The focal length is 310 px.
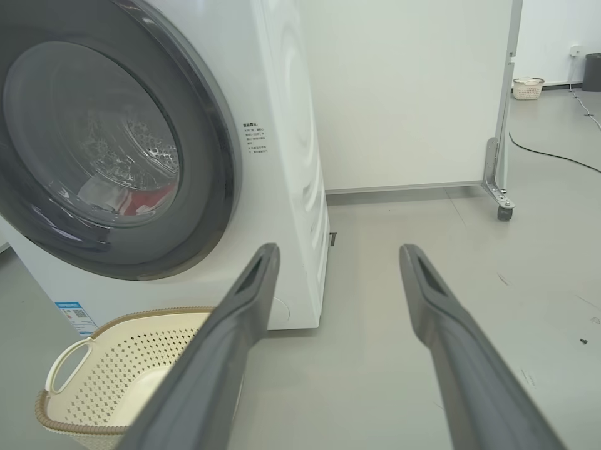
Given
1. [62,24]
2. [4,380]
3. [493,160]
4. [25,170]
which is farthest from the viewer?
[493,160]

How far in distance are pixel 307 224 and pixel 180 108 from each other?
11.32 inches

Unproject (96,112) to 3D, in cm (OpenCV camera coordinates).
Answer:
(-31.9, -17.7, 50.2)

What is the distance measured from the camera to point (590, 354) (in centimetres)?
50.5

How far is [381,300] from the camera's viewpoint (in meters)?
0.706

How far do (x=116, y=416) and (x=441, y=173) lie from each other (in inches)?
41.00

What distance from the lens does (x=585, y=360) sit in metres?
0.496

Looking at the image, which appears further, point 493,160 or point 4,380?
point 493,160

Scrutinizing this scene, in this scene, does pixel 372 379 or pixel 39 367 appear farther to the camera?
pixel 39 367

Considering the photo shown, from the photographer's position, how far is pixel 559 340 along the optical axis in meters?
0.542

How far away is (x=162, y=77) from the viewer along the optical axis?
1.250 ft

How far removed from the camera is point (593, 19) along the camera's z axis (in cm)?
193.1

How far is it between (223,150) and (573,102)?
2.439 meters

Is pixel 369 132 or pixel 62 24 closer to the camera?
pixel 62 24

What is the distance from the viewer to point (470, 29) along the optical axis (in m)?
0.762

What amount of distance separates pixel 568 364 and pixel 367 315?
1.216 feet

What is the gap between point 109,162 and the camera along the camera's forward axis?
0.566 m

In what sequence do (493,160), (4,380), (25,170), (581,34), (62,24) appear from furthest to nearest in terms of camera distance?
1. (581,34)
2. (493,160)
3. (4,380)
4. (25,170)
5. (62,24)

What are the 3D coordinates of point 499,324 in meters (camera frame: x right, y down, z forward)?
(0.402, 0.202, 0.597)

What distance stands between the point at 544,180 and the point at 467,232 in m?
0.489

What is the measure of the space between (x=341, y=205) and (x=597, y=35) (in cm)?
252.2

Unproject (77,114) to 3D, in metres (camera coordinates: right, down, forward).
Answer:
(-0.352, -0.175, 0.506)

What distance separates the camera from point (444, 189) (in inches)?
44.69
